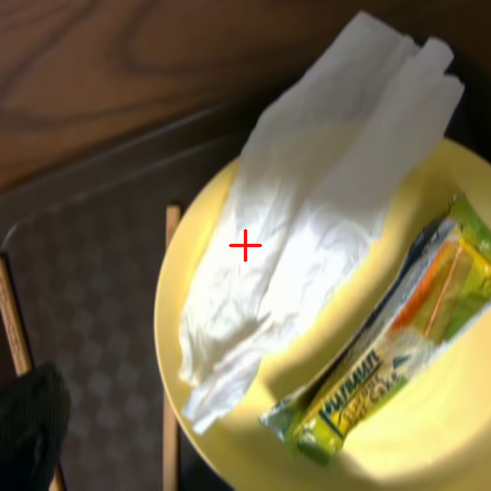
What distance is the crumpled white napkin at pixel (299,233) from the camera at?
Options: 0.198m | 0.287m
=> 0.198m
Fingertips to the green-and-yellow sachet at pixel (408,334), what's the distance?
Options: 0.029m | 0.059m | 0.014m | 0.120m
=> 0.120m
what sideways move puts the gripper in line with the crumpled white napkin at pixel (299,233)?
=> Right: 0.007m
